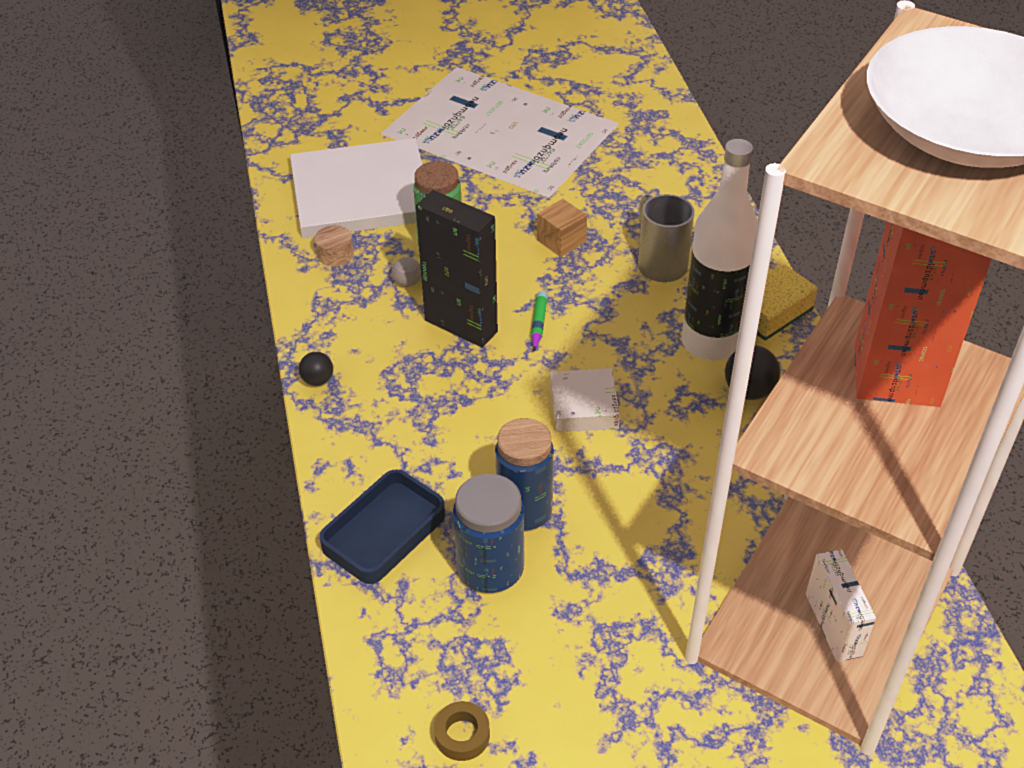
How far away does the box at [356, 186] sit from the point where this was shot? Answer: About 1.85 m.
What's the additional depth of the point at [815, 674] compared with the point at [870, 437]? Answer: About 0.19 m.
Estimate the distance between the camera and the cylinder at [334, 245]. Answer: About 1.75 m.
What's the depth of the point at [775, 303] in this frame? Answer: About 1.65 m.
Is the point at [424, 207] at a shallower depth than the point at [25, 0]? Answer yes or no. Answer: Yes.
